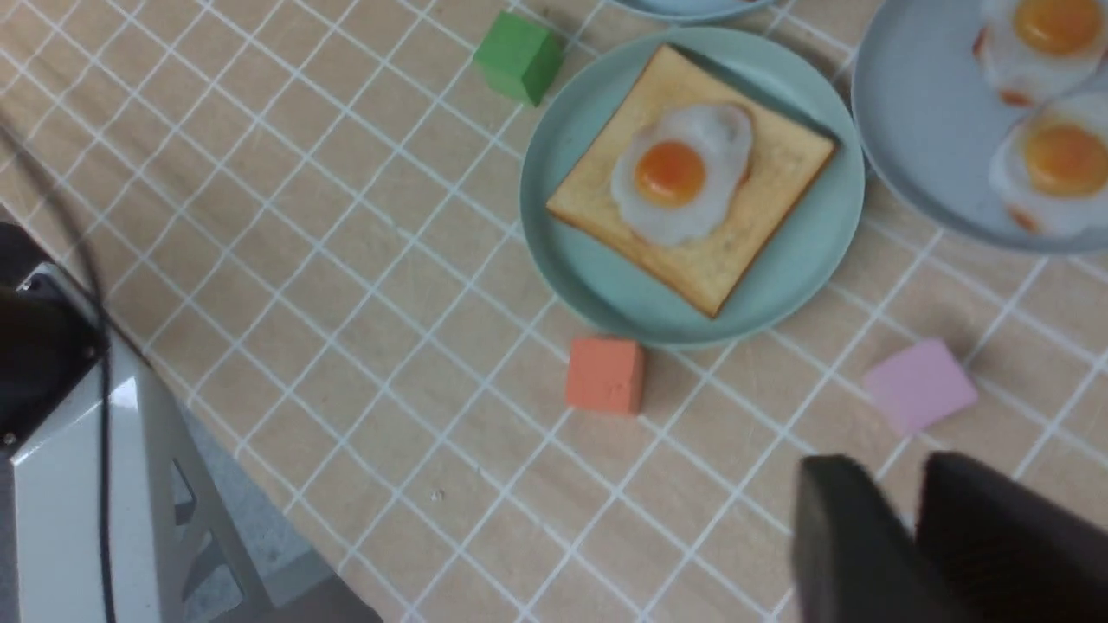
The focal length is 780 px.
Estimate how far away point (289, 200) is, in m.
0.505
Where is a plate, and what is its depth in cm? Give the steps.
Pixel: (621, 299)
Endpoints: (529, 246), (855, 128)
Apparent size = √((855 - 529)² + (246 - 128)²) = 347 px
Actual size ≈ 18.6 cm
Distance from the camera = focal length × actual size / apparent size = 780 × 18.6 / 347 = 41.8 cm
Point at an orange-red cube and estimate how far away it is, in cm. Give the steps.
Pixel: (606, 360)
Endpoints: (568, 371), (642, 379)
Apparent size = √((642 - 568)² + (379 - 371)²) = 74 px
Actual size ≈ 3.8 cm
Distance from the camera = focal length × actual size / apparent size = 780 × 3.8 / 74 = 40.1 cm
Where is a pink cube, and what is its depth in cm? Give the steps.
Pixel: (921, 390)
Endpoints: (901, 351), (936, 421)
Apparent size = √((936 - 901)² + (421 - 351)²) = 78 px
Actual size ≈ 3.5 cm
Distance from the camera = focal length × actual size / apparent size = 780 × 3.5 / 78 = 35.0 cm
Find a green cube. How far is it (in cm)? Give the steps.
Pixel: (517, 57)
Endpoints: (482, 40), (554, 76)
Apparent size = √((554 - 482)² + (76 - 40)²) = 80 px
Actual size ≈ 4.7 cm
Distance from the camera = focal length × actual size / apparent size = 780 × 4.7 / 80 = 45.8 cm
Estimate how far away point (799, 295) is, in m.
0.407
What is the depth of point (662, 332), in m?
0.427
